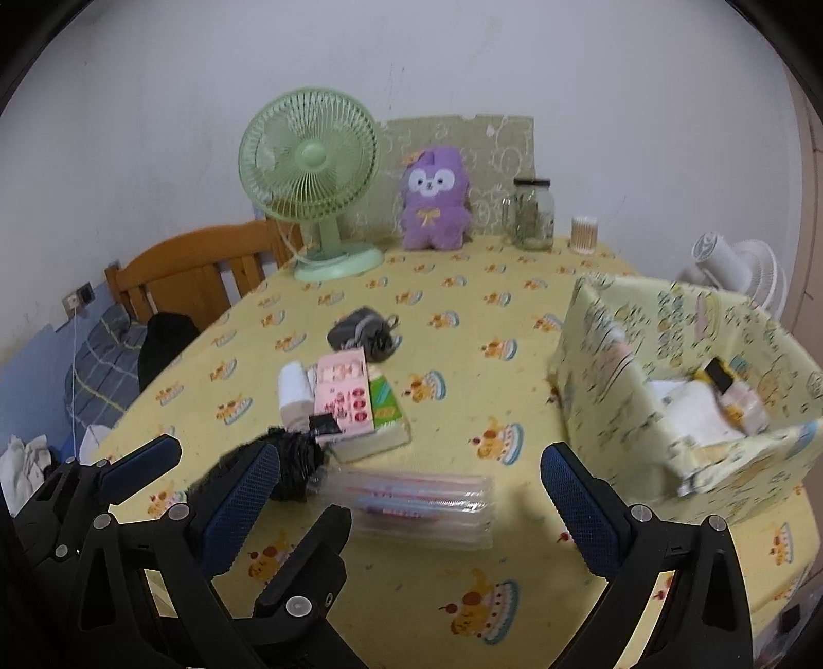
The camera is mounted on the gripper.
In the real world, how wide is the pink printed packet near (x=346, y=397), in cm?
4.0

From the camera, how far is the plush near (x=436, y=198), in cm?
53.9

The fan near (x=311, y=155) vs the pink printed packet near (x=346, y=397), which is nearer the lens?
pink printed packet

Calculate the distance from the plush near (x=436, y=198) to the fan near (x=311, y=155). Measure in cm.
25.8

